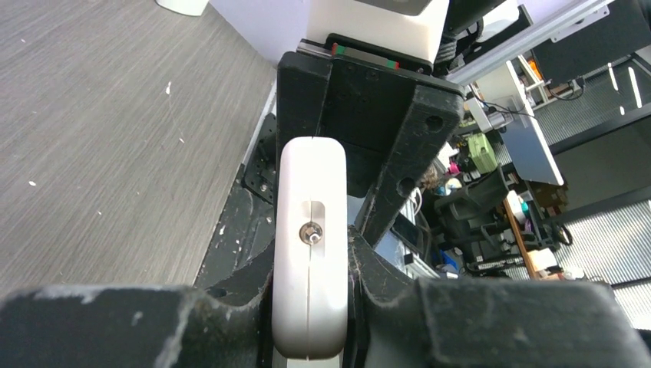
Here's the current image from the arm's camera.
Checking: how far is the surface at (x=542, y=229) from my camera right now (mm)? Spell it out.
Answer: two thousand six hundred ninety-five millimetres
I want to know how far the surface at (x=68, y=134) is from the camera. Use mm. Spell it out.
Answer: three hundred fifty-nine millimetres
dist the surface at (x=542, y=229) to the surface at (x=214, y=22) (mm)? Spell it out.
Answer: two thousand nine hundred thirty-nine millimetres
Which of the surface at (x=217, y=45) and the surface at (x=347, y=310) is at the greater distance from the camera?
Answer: the surface at (x=217, y=45)
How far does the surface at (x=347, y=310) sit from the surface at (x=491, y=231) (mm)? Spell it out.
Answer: three thousand two hundred sixty-five millimetres
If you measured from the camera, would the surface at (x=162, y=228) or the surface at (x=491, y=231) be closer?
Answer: the surface at (x=162, y=228)
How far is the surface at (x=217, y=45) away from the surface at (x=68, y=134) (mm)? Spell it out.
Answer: three hundred fifty-six millimetres
